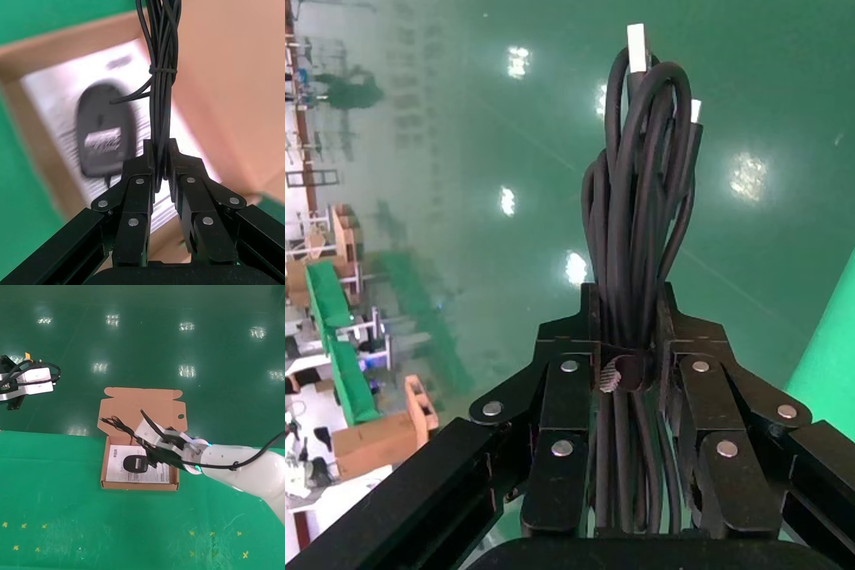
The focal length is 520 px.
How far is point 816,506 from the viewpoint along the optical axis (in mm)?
94

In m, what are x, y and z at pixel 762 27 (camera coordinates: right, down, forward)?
(0.169, -0.228, 0.447)

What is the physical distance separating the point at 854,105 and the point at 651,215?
339mm

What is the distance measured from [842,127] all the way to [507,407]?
404mm

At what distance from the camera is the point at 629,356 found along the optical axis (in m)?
0.151

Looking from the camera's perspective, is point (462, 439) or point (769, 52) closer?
point (462, 439)

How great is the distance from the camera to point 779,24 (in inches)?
16.99

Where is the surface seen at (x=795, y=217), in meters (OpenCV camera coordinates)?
(0.203, -0.060, 0.452)

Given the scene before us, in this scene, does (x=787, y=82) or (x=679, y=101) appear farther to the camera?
(x=787, y=82)

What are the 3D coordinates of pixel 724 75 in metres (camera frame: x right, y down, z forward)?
(0.149, -0.201, 0.489)

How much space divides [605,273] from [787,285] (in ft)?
1.224

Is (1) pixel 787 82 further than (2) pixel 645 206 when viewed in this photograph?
Yes

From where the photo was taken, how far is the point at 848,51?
389 millimetres

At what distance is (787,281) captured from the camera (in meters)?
0.474

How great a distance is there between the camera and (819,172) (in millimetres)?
427

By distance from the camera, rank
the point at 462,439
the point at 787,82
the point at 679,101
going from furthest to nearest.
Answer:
the point at 787,82, the point at 679,101, the point at 462,439

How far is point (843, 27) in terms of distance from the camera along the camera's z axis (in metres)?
0.388

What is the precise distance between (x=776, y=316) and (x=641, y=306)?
38.2 cm

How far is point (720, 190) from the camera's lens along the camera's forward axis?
0.519 m

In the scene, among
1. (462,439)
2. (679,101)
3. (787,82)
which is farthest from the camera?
(787,82)

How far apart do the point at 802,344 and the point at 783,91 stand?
229 millimetres

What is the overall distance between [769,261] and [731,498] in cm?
44.2

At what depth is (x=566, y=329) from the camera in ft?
0.476
